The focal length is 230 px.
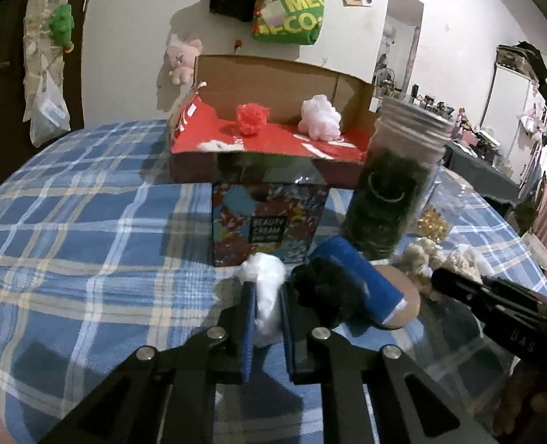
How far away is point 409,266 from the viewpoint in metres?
0.162

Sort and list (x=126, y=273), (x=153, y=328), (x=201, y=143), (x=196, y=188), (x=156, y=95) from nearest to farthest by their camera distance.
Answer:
(x=153, y=328) < (x=126, y=273) < (x=196, y=188) < (x=201, y=143) < (x=156, y=95)

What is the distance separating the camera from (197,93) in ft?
1.248

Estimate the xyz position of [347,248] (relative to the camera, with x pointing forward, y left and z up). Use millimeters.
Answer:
(158, -52, -18)

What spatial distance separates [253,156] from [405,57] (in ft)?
14.322

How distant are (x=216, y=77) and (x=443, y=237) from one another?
448 millimetres

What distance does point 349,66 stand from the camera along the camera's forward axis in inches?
43.05

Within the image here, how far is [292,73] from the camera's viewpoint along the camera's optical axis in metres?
0.392

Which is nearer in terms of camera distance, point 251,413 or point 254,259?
point 251,413

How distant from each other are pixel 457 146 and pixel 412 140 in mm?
1323

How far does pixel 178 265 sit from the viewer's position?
0.482 feet

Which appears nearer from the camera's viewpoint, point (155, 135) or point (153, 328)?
point (153, 328)

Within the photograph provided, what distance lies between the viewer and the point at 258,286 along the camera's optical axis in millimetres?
115

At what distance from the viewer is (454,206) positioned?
192 millimetres

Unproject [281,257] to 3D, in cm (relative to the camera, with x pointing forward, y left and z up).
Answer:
(16.3, -0.6, -2.5)

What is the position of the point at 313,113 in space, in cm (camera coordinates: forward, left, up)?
(38.3, -7.3, 19.6)

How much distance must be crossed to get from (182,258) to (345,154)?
0.325 meters

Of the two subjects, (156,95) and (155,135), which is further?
(156,95)

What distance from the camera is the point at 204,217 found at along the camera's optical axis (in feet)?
0.612

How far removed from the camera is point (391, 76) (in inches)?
123.43

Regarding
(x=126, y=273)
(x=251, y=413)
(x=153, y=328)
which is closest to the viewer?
(x=251, y=413)

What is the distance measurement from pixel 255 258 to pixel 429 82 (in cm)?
183.3

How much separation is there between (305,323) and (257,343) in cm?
3.9
